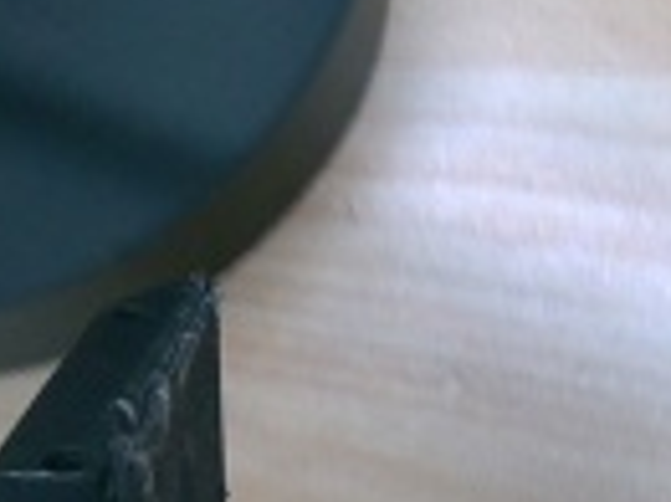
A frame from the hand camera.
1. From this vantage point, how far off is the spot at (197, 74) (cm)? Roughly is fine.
around 20 centimeters
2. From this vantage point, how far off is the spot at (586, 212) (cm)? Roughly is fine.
around 18 centimeters
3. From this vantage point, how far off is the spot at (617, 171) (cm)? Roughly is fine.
around 18 centimeters
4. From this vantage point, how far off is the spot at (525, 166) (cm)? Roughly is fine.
around 19 centimeters
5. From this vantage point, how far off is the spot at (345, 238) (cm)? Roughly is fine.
around 18 centimeters
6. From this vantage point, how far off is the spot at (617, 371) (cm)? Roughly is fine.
around 17 centimeters
